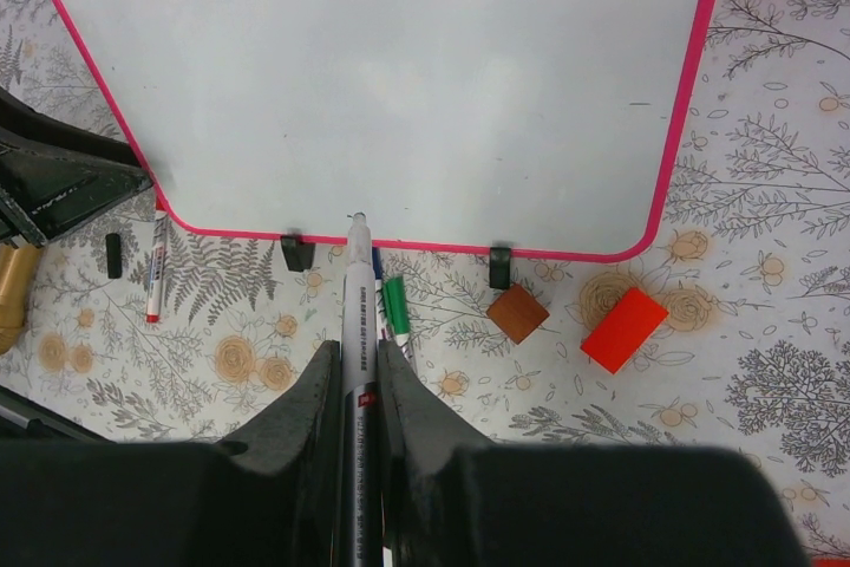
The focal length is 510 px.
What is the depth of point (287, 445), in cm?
7.5
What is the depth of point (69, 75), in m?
0.514
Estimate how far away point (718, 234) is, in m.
0.308
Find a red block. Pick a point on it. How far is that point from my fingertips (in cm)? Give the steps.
Where the fingertips would meet: pixel (359, 352), depth: about 14.9 cm
Red block: pixel (627, 327), depth: about 31.2 cm
Ahead = object depth - fingertip depth = 31.2 - 14.9 = 16.3 cm
Right of the fingertips: about 16.4 cm
Down from the fingertips: about 0.5 cm
Total distance = sqrt(ahead^2 + right^2 + down^2) = sqrt(16.3^2 + 16.4^2 + 0.5^2) = 23.1 cm
